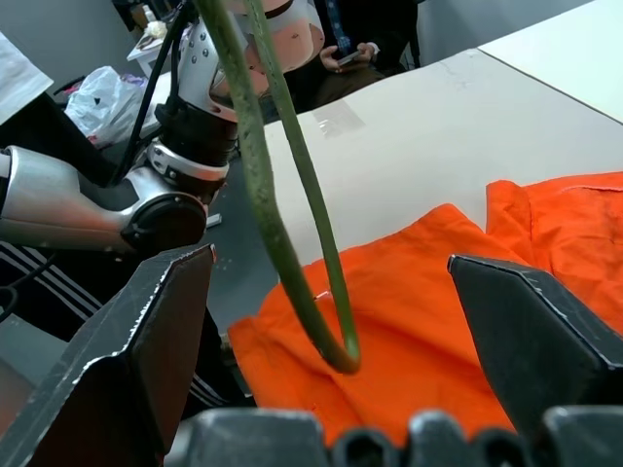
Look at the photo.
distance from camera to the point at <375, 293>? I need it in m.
0.305

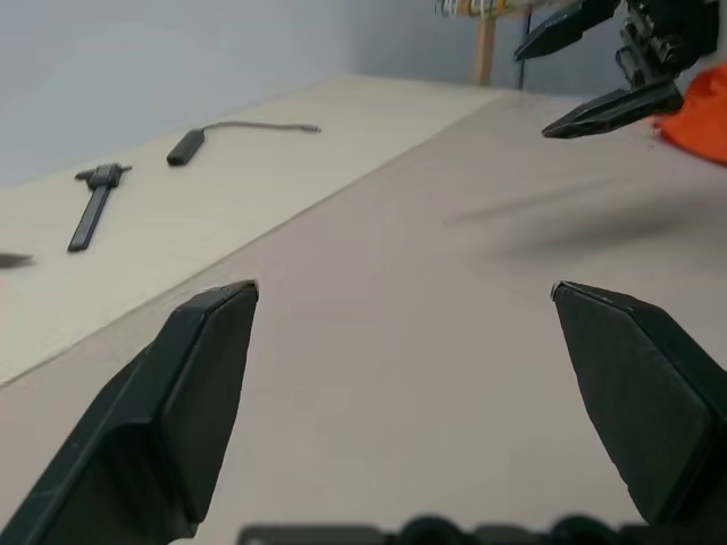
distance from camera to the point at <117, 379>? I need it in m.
0.066

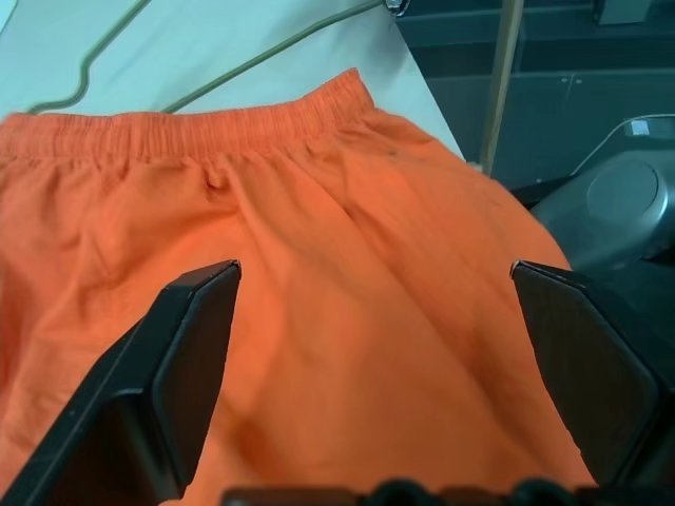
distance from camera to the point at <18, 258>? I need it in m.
0.202

